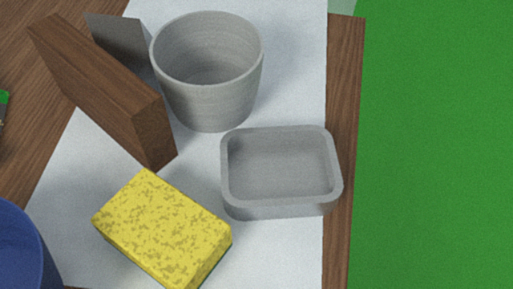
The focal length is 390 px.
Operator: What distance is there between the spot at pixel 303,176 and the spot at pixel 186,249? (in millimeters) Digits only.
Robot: 138
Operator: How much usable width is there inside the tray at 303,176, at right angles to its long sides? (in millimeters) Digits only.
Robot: 73
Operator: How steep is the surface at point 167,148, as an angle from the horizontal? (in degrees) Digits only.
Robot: 90
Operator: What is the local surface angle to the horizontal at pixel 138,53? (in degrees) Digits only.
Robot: 90
